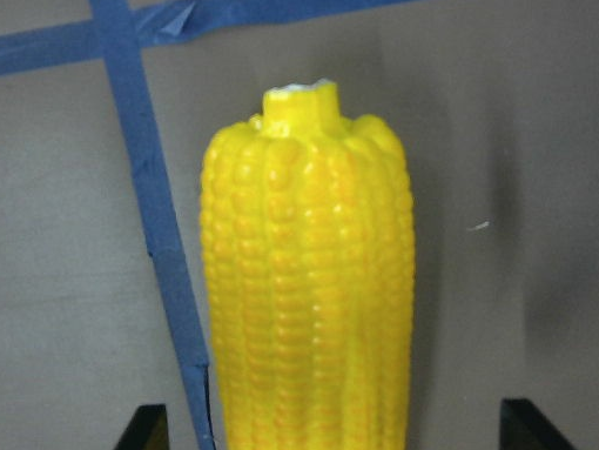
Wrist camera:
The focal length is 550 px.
How far are point (147, 311) and point (445, 78) from each other in m? Round it. Reply in plain English. -> Straight-line distance, point (147, 311) to point (445, 78): 0.11 m.
What's the distance to point (147, 311) from the camera position in m? Round it. Reply in plain English. -> From where the picture was taken, point (147, 311) is about 0.17 m away.
What distance separates point (320, 375) from the camera in m? Round it. Reply in plain English. -> The photo places point (320, 375) at a depth of 0.12 m.
Work out how far point (486, 381) is from point (320, 375). Use m. Round it. Reply in plain English. -> The segment joining point (486, 381) and point (320, 375) has a length of 0.08 m.
Depth estimate for point (60, 326), please. Use m. Round it. Reply in plain English. -> Point (60, 326) sits 0.17 m from the camera.
